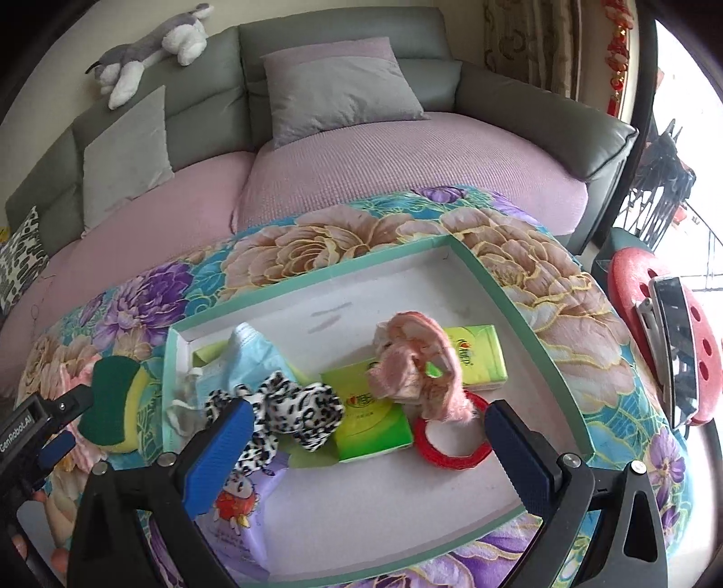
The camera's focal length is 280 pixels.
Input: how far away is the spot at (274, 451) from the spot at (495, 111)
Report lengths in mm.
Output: 953
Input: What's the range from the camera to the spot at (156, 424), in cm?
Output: 19
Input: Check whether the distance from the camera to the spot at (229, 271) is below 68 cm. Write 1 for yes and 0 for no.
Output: 1
